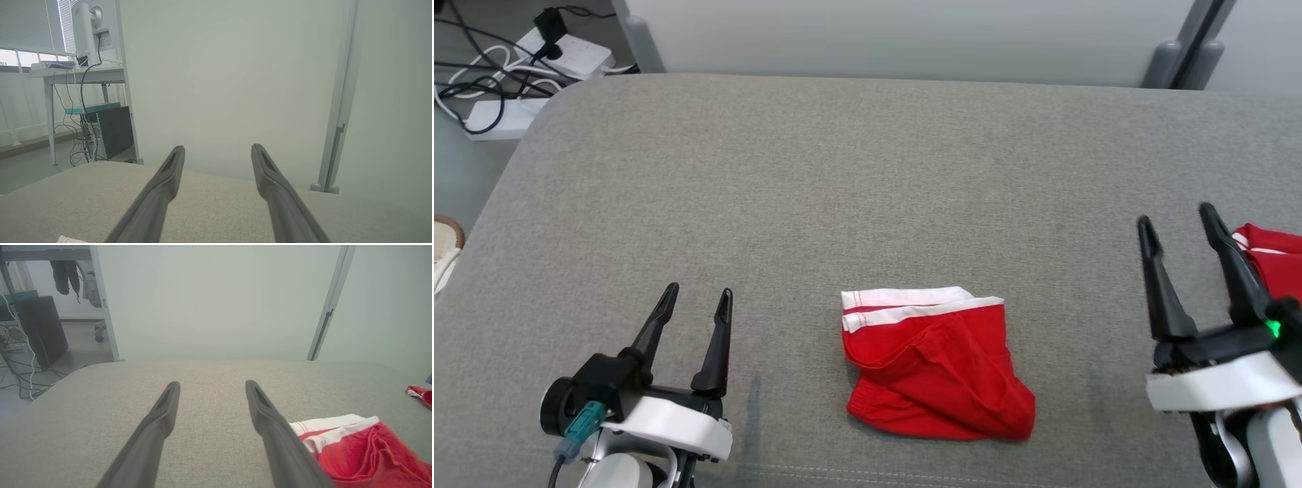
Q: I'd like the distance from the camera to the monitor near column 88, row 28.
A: Roughly 105.5 cm.
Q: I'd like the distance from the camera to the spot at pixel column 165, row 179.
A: Roughly 8.0 cm.
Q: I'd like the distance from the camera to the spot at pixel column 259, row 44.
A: Roughly 65.5 cm.
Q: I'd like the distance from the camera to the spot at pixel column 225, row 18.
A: Roughly 66.5 cm.
